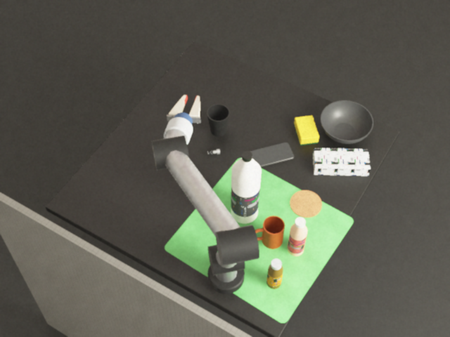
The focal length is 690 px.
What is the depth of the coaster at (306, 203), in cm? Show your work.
True span ≈ 10.3 cm
Edges: (290, 203), (321, 203)
Span in the image = 321 - 290 = 31 px
Distance = focal length * true span / span in the image = 690 * 10.3 / 31 = 229.3 cm
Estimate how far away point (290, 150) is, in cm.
236.2
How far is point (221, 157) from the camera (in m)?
2.355
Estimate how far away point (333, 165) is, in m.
2.288
